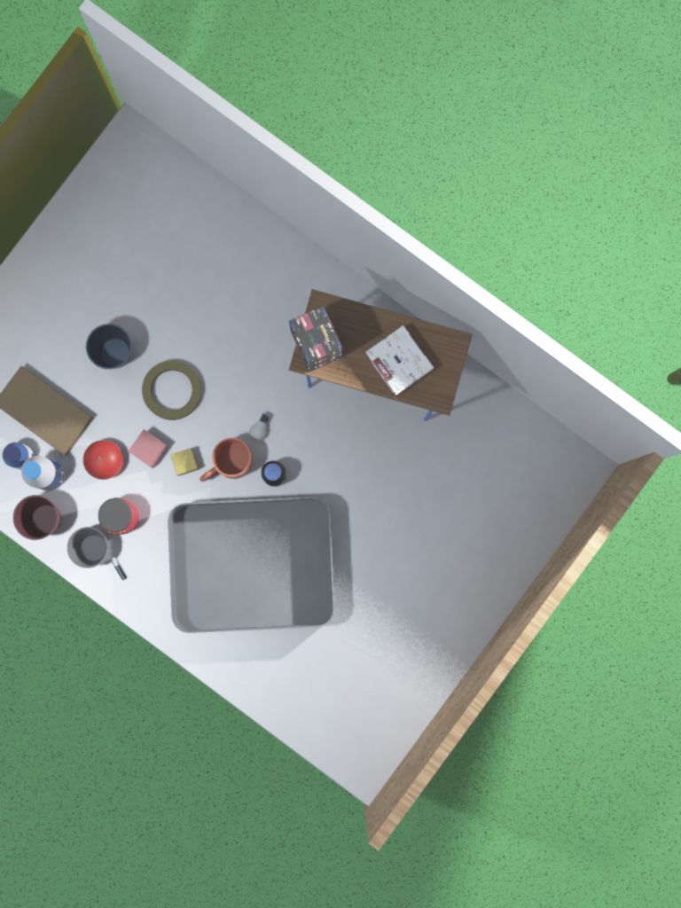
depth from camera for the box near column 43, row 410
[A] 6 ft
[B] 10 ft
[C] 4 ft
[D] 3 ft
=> [B]
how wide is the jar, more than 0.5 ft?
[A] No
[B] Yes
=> [A]
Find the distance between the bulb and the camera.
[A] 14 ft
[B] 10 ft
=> [B]
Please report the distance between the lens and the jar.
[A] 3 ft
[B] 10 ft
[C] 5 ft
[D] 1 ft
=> [B]
